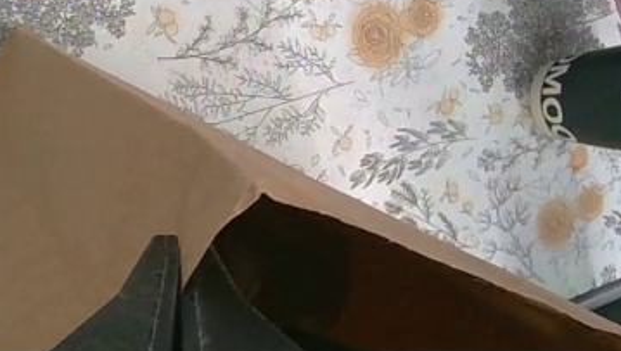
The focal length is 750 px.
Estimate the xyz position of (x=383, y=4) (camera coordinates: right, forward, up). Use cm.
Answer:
(4.8, 52.0, 11.8)

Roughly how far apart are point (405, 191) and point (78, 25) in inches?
10.07

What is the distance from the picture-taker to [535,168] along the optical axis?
60.5 centimetres

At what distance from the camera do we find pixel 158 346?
8.8 centimetres

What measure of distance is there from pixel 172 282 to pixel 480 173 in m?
0.484

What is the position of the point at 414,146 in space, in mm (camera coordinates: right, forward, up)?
(71, 543, 21)

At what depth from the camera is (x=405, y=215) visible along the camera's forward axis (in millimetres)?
543

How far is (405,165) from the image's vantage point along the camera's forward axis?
54.0cm

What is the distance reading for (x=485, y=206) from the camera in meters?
0.582

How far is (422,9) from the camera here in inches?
21.16

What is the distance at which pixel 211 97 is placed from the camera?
45.9cm

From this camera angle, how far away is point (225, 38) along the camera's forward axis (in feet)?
1.511

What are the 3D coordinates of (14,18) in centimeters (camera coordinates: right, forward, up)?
(-16.5, 39.2, 8.8)

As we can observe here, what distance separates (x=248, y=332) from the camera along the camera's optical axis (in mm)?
94

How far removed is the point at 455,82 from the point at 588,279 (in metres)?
0.211

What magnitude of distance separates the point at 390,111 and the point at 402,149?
0.029 m
